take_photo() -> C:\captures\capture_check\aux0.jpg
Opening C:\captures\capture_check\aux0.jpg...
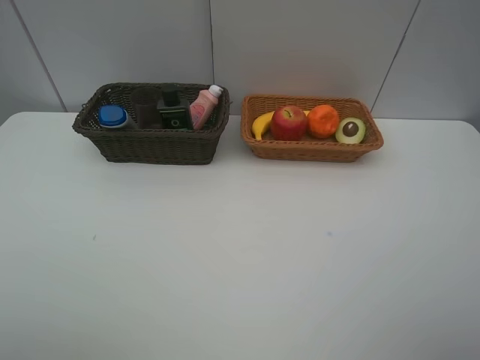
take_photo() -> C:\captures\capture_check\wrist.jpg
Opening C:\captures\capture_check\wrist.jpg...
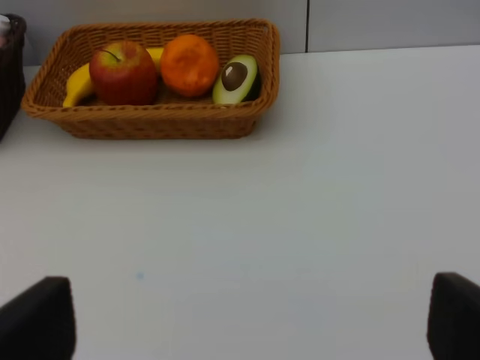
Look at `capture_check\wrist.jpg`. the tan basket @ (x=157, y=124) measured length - 11.5 inches
